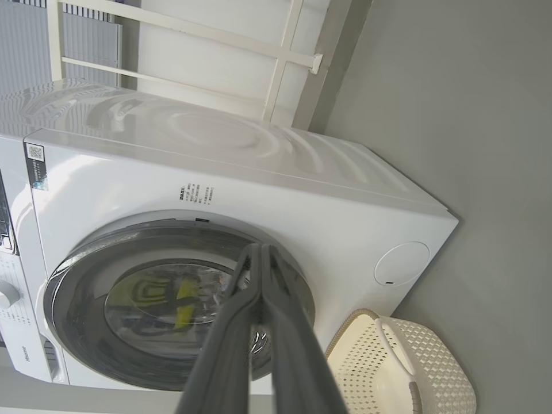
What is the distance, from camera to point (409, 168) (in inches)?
26.49

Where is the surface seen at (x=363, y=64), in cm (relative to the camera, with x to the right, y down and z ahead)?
(27.3, -45.0, 90.1)

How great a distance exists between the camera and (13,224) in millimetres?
374

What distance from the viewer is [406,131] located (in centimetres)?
69.6

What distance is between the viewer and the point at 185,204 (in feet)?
1.355

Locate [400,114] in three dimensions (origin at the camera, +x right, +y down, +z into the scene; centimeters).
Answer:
(30.8, -23.1, 72.2)

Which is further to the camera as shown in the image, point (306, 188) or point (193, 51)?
point (193, 51)

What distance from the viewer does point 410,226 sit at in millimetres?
504

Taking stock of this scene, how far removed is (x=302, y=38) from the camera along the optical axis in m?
1.081

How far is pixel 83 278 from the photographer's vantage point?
0.391 metres

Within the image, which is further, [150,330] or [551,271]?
[150,330]

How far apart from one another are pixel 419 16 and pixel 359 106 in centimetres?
26.8

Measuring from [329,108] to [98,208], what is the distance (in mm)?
874

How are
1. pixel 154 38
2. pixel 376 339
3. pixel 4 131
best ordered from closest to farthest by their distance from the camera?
pixel 4 131
pixel 376 339
pixel 154 38

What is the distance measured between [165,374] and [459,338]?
0.556 m

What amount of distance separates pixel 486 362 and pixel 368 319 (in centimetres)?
18.3

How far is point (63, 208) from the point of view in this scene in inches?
14.89

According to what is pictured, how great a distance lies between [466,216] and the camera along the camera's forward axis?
20.81 inches

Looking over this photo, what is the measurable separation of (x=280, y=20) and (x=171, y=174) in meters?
0.897

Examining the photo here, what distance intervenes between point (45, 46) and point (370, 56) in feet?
3.674

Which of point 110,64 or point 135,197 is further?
point 110,64

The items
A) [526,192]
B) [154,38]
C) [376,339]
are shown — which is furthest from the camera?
[154,38]

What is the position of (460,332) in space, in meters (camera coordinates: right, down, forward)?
(0.318, 0.218, 0.508)
